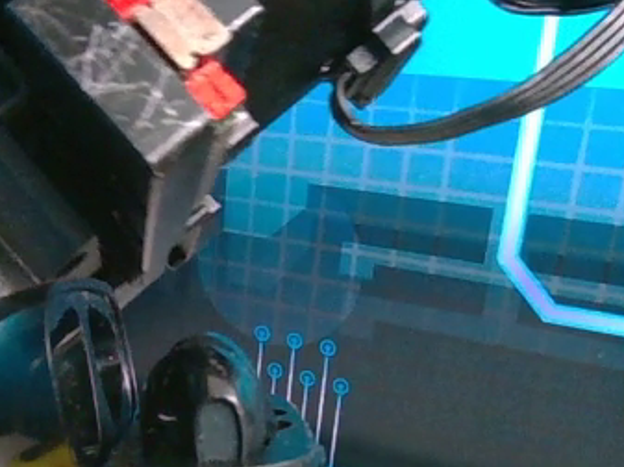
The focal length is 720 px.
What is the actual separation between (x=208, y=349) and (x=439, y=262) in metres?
0.634

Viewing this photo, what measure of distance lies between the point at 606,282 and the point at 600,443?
151 mm

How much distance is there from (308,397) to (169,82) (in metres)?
0.719

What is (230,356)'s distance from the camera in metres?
0.074

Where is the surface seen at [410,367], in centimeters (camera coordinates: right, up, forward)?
(9.5, -13.3, 72.3)

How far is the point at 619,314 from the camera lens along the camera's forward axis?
654 millimetres

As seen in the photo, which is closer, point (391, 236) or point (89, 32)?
point (89, 32)

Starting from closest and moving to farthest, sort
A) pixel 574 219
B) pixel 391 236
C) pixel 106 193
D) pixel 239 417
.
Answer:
pixel 239 417, pixel 106 193, pixel 574 219, pixel 391 236

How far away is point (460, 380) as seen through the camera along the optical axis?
70.9 centimetres

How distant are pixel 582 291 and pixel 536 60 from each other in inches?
7.96

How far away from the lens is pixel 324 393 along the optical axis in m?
0.759

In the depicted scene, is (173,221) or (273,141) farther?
(273,141)

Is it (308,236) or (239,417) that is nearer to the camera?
(239,417)

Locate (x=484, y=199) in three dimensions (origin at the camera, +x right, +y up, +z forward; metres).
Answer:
(0.151, 0.029, 0.671)

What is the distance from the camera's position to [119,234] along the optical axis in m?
0.103

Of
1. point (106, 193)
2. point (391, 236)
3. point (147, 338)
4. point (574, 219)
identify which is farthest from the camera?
point (147, 338)

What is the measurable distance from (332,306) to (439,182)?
0.163 meters

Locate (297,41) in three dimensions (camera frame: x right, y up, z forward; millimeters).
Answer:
(-3, 29, 113)

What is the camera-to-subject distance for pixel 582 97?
2.072 feet

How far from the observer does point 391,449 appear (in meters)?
0.747

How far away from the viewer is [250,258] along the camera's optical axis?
2.481 ft

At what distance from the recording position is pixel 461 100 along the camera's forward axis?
25.99 inches

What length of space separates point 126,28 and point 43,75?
0.013 meters
